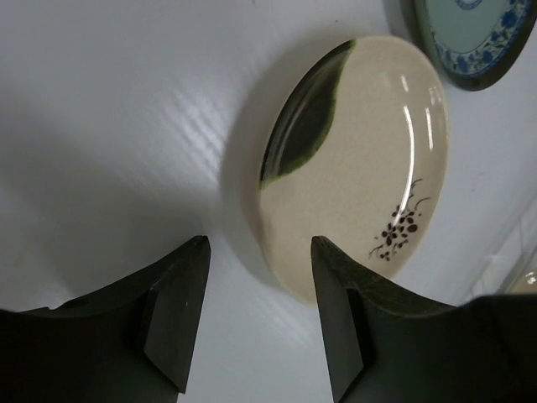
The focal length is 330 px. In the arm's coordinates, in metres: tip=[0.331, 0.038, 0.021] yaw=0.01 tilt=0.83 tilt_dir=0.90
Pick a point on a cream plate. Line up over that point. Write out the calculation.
Cream plate: at (353, 170)
Where the gripper would land: (241, 232)
Offset right in the picture ≈ 0.074 m
Offset up in the picture ≈ 0.023 m
Picture right, in the arm's axes = (cos(yaw), sin(yaw)) = (cos(0.01), sin(0.01)) = (1.000, 0.010)
Picture up, in the arm's axes = (-sin(yaw), cos(yaw)) = (-0.010, 1.000)
Move = offset right * picture right + offset up * picture up = 0.074 * (1.000, 0.010) + 0.023 * (-0.010, 1.000) = (0.074, 0.024) m
Target = tip + move = (0.331, 0.038) + (0.074, 0.024) = (0.405, 0.062) m
Distance to move = sqrt(0.074^2 + 0.024^2) = 0.078 m
Lined up already (within 0.02 m)? 0.078 >= 0.02, so no
